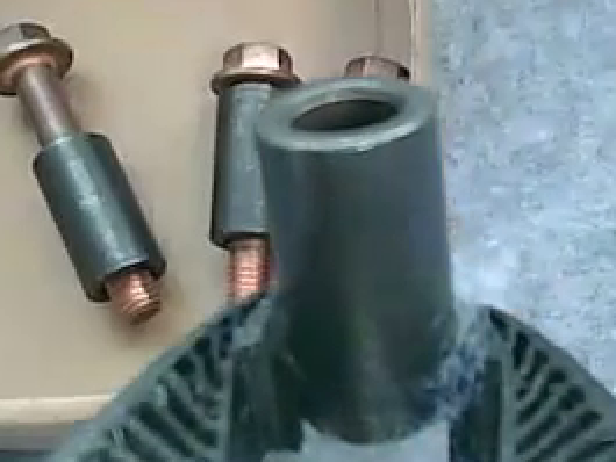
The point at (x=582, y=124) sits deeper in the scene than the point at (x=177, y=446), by 128mm.
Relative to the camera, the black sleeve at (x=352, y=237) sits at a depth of 102mm.
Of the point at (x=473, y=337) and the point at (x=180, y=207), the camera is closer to the point at (x=473, y=337).
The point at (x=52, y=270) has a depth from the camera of 242mm.
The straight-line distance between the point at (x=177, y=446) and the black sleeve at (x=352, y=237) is 25mm.
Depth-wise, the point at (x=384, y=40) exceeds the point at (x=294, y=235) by 139mm.
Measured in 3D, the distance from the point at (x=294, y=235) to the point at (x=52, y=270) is 148mm.
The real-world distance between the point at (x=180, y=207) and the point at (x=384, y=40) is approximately 61mm.
